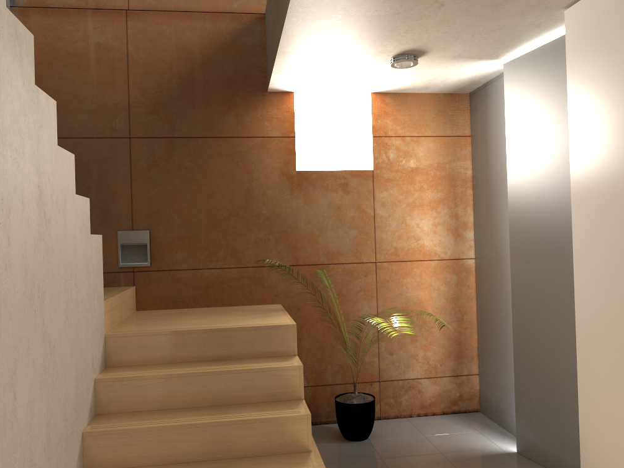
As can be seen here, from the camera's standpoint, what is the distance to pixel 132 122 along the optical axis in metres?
4.00

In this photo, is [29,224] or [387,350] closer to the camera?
[29,224]

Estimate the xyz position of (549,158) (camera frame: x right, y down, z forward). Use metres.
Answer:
(1.37, -0.44, 3.19)

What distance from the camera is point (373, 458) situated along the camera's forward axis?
3.50m

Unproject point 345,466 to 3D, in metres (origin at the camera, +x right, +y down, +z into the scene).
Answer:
(0.21, 1.43, 3.40)

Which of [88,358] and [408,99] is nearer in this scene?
[88,358]

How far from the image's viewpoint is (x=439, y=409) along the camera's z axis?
431cm

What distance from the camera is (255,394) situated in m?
2.86

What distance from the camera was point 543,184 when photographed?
3.24 metres

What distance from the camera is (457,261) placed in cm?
435

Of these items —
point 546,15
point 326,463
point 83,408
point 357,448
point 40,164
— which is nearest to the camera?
point 40,164

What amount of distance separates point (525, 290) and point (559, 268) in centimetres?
33

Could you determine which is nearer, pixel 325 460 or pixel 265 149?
pixel 325 460

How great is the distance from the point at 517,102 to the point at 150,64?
8.42 feet

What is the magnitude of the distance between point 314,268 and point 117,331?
1.59 metres

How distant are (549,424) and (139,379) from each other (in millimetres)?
2350

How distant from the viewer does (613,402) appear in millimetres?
2495

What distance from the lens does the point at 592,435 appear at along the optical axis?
265cm

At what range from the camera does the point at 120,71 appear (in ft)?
13.1

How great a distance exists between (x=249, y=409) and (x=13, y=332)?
132 cm

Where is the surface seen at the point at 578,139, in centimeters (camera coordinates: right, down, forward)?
(130, -46, 268)

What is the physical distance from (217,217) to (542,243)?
2223 millimetres

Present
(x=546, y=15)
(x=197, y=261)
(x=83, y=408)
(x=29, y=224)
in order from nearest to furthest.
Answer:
1. (x=29, y=224)
2. (x=83, y=408)
3. (x=546, y=15)
4. (x=197, y=261)
